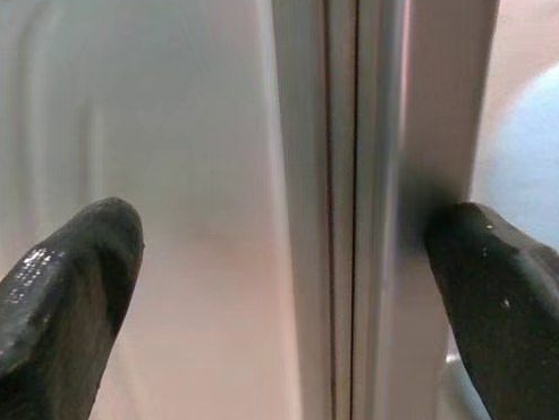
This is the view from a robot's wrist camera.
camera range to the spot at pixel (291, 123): 0.099m.
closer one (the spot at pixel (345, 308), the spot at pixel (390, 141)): The spot at pixel (390, 141).
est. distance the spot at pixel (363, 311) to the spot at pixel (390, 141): 0.046m.
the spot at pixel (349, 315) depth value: 0.120m.
